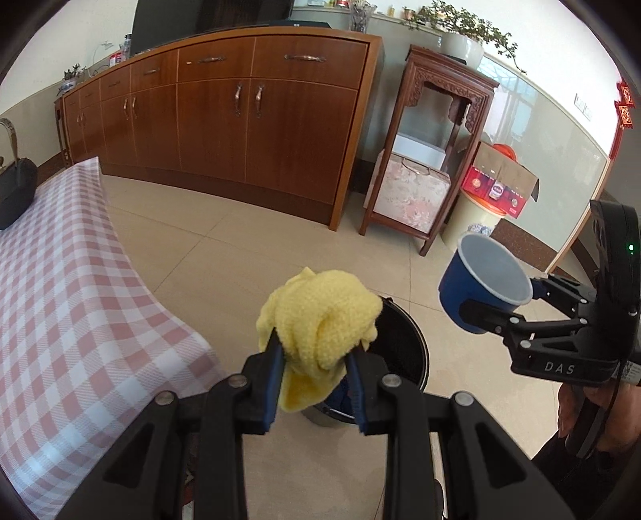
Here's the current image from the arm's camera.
Of the black trash bin near (405,340) and the carved stand near (436,140), is the latter farther from the camera?
A) Yes
B) No
A)
From where this photo was taken, how far away is the crumpled yellow cloth near (320,315)?
A) 9.8 centimeters
B) 5.3 centimeters
A)
How distant is the crumpled yellow cloth near (320,315) from the black trash bin near (405,340)?
A) 59.2 centimeters
B) 39.0 centimeters
B)
Tell me how far into the scene the long wooden sideboard near (248,116) sits, measured from the camera.
A) 42.4 centimeters
B) 74.7 centimeters
B)
How far are the long wooden sideboard near (248,116) and the carved stand near (436,140) from each other?
A) 86.0 centimeters
B) 162.1 centimeters
C) 305.6 centimeters
A)
Depth to the surface at (275,257), please.
A) 10.4 centimeters
B) 83.1 centimeters
C) 20.8 centimeters
D) 41.6 centimeters
B)
Could you check if the surface at (348,294) is closer to the camera than 25 centimeters?
A) Yes
B) No
A)
